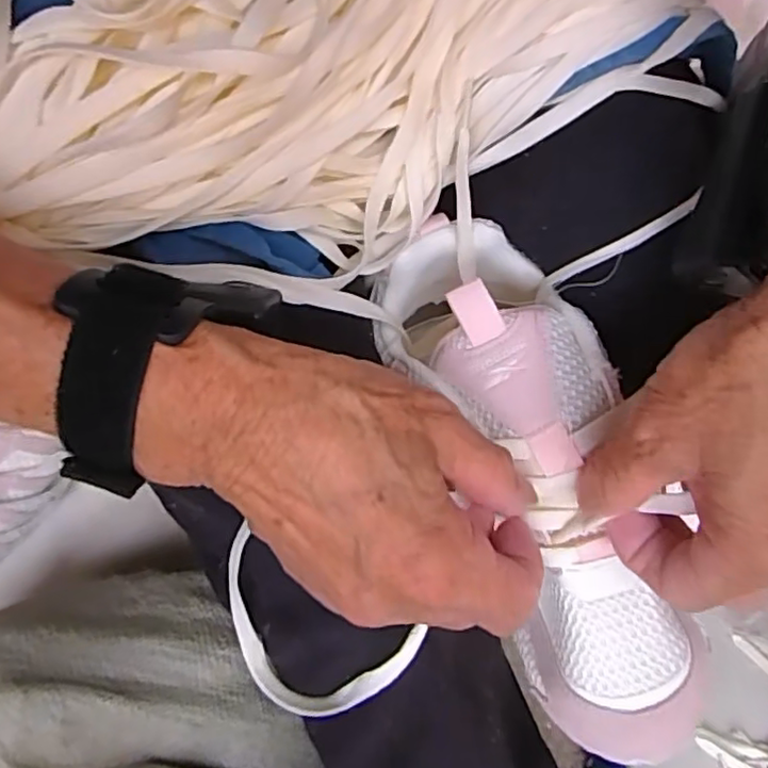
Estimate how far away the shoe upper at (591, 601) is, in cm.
27.5
